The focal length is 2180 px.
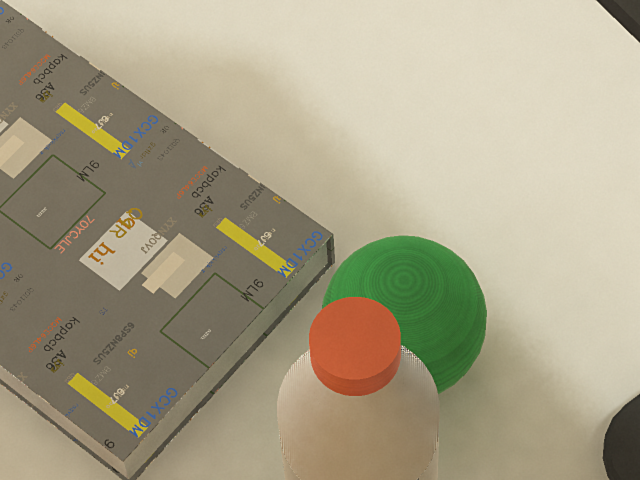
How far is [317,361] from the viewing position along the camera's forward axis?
70.7 cm

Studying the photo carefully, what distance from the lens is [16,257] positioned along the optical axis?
0.906 m

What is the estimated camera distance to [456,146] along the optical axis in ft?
3.131

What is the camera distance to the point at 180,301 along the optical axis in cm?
89.3

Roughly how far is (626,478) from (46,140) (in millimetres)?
283

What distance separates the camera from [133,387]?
34.46 inches

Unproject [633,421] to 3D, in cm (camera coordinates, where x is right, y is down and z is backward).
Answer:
(12.6, 7.3, -87.8)

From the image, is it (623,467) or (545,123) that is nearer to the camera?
(623,467)

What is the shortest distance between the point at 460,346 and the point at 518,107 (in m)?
0.151

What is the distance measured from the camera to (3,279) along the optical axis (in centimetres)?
90.1

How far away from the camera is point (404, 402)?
73.3 cm

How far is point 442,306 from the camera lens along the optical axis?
2.782 ft

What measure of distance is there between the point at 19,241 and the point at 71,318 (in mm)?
43

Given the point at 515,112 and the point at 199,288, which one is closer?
the point at 199,288

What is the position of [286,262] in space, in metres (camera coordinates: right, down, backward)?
(-0.014, 0.009, -0.900)

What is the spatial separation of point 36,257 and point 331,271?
12.5 centimetres

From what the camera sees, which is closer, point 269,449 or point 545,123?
point 269,449
